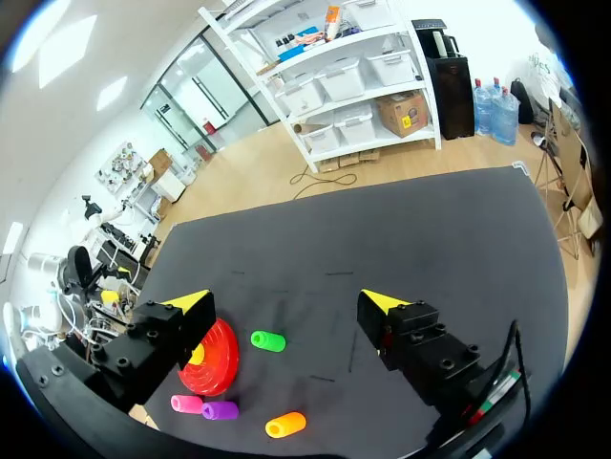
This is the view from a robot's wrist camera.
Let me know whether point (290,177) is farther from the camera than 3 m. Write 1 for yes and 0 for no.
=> 0
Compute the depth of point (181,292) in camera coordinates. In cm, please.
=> 48.0 cm
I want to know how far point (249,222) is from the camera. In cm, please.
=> 50.7 cm
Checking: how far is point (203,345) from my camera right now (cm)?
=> 30.1 cm
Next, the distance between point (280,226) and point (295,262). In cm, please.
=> 10.9 cm
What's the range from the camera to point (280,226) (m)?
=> 0.441 m
